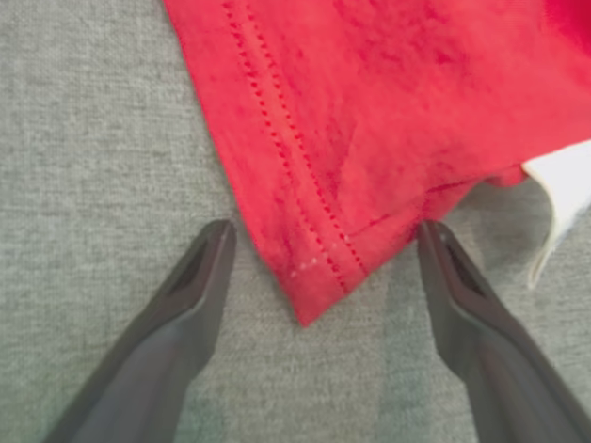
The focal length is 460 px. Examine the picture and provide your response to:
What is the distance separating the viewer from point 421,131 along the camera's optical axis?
0.091 metres

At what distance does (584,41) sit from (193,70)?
0.110 meters

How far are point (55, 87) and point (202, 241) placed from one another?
44 mm

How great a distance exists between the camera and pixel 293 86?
0.098 metres

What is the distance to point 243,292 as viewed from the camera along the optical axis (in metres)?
0.097

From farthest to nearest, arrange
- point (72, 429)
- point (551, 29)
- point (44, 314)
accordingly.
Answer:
point (551, 29), point (44, 314), point (72, 429)

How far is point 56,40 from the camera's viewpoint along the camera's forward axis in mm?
95

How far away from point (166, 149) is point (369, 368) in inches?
2.55

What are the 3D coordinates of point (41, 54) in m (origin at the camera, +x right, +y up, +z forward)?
(-0.052, 0.034, 0.094)

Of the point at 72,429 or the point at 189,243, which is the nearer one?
the point at 72,429

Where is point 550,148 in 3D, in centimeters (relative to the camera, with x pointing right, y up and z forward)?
(5.3, 1.5, 9.4)

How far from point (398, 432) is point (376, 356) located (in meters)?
0.017

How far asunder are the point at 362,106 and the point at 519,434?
0.214 feet

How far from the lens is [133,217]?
9.3 cm

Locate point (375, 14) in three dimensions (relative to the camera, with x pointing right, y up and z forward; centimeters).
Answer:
(1.7, 4.4, 9.6)

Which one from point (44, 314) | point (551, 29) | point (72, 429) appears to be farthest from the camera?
point (551, 29)

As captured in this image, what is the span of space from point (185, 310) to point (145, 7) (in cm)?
6.8

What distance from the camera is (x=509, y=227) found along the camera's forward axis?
0.117 metres

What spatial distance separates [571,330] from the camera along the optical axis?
119mm

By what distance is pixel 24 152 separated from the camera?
0.090m

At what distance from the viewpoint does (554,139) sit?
3.72 inches

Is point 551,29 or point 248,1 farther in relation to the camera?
point 551,29

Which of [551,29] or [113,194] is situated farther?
[551,29]
